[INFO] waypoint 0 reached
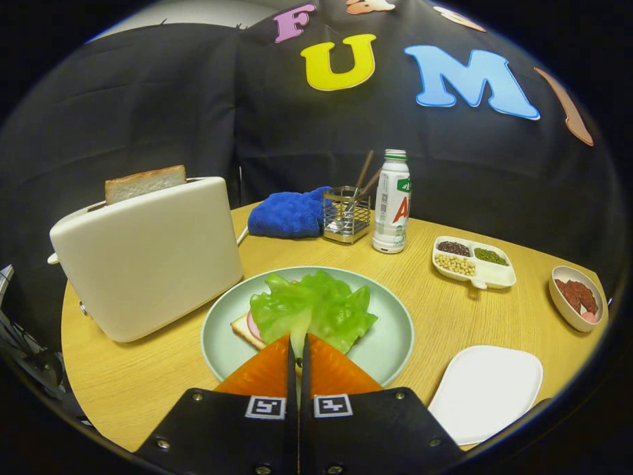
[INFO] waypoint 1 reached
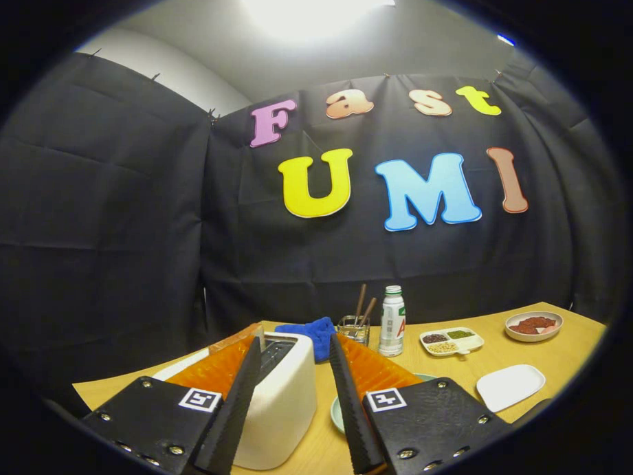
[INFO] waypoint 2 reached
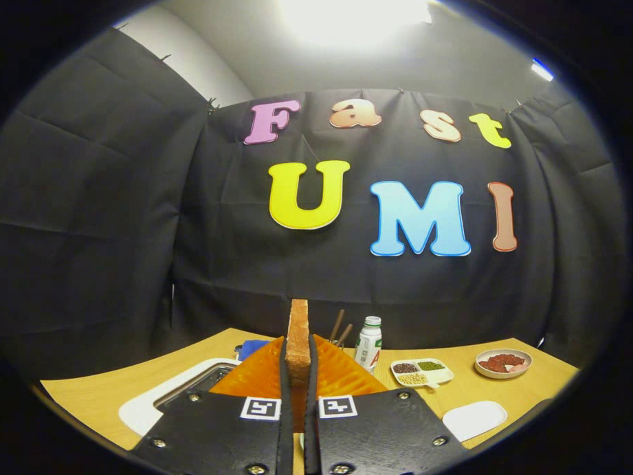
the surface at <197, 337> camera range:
31 in
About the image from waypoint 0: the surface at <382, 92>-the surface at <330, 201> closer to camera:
The surface at <330, 201>
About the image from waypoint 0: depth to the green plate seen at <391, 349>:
7 in
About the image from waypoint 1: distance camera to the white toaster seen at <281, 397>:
6 in
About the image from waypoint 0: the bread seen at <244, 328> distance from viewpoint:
7 in
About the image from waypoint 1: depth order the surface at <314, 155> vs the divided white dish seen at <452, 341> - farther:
The surface at <314, 155>
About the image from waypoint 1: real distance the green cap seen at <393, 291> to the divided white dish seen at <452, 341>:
10 in
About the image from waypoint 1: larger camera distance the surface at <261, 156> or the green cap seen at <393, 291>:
The surface at <261, 156>
